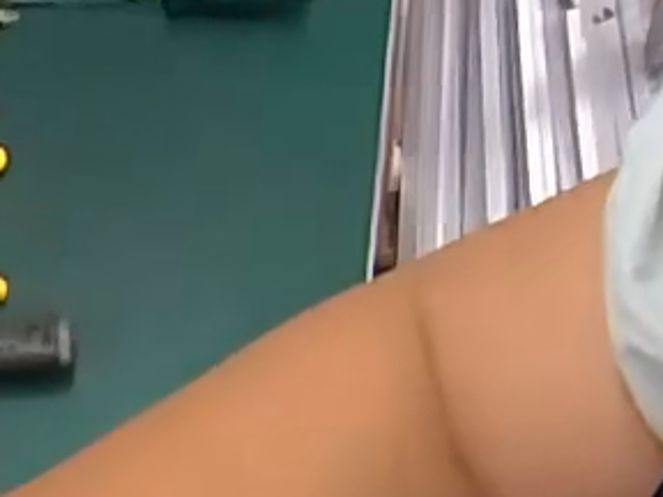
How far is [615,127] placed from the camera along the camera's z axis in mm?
936

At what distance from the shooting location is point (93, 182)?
569 mm

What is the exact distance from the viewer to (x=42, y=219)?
54.9 centimetres

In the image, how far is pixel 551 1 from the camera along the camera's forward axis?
3.030 ft

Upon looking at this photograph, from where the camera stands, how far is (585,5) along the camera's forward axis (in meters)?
0.927

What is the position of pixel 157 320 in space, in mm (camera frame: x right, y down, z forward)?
(-74, 31, 555)

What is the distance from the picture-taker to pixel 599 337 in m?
0.331

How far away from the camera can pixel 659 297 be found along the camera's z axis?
0.275 m

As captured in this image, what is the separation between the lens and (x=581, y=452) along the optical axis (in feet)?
1.080

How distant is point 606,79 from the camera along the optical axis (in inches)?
36.24
